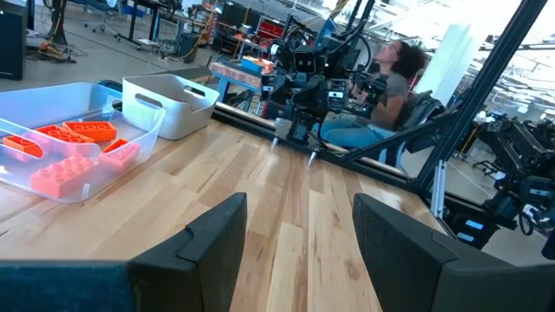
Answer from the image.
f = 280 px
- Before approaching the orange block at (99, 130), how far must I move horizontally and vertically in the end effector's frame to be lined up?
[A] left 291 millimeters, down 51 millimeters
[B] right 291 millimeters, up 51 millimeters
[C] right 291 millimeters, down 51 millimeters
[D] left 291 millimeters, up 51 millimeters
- A
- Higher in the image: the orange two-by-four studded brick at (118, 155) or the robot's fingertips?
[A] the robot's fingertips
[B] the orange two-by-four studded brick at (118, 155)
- B
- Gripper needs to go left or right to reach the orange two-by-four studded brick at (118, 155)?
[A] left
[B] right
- A
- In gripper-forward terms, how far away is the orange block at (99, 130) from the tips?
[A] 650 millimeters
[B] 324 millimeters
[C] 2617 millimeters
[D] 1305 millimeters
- B
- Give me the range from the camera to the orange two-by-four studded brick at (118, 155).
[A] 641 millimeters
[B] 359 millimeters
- B
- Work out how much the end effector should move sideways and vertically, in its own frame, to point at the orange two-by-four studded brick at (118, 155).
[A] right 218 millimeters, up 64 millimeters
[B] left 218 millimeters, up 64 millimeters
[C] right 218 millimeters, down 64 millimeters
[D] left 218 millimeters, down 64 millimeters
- D
